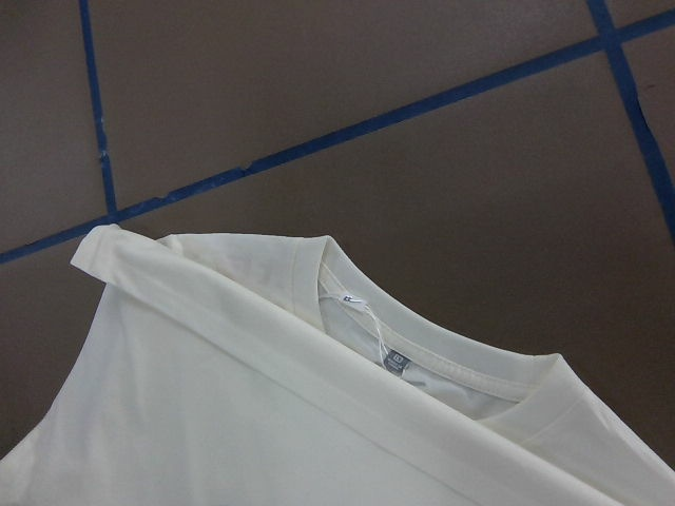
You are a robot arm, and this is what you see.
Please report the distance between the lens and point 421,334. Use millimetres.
320 mm

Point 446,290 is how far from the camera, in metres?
0.318 m

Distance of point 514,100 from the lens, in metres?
0.320 m

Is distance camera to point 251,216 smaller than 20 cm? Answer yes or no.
No

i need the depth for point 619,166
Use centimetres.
29.5 cm

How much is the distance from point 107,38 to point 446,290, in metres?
0.382 m

